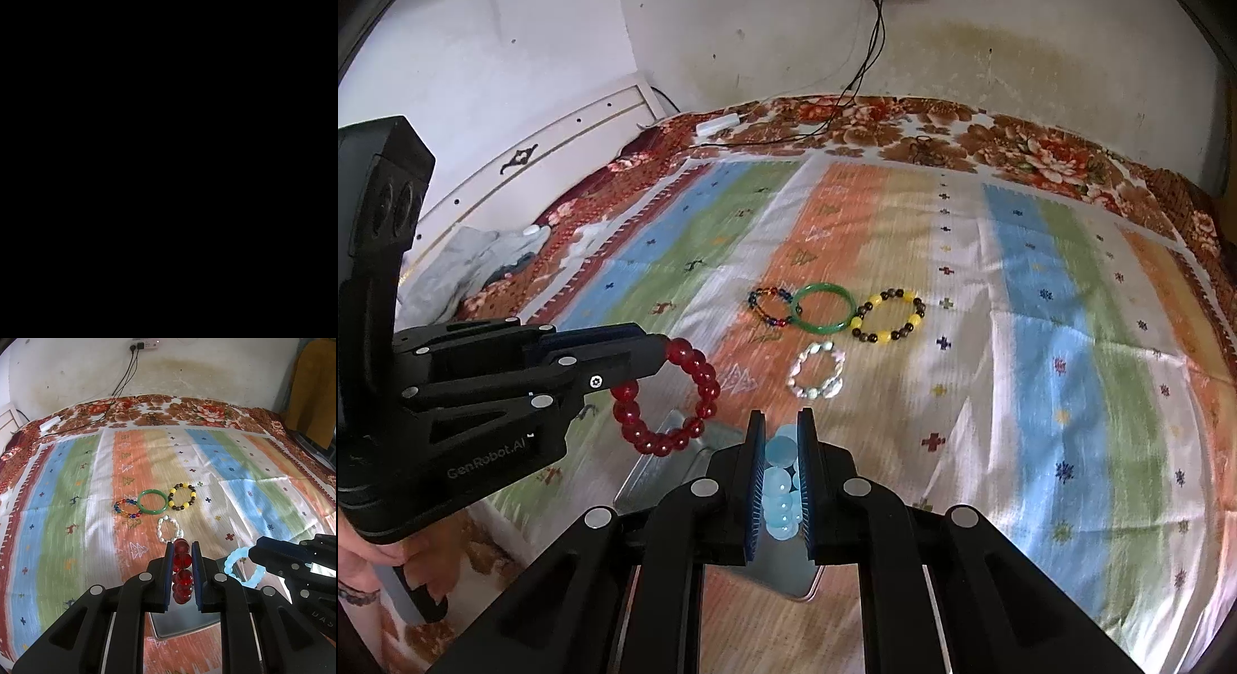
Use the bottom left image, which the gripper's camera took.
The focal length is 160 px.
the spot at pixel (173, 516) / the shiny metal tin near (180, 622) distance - 22 centimeters
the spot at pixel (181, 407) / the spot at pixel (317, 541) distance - 95 centimeters
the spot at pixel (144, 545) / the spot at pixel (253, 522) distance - 26 centimeters
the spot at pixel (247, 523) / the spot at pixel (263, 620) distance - 33 centimeters
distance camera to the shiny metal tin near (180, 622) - 20 centimeters
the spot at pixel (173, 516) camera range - 35 centimeters
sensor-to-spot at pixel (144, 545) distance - 30 centimeters
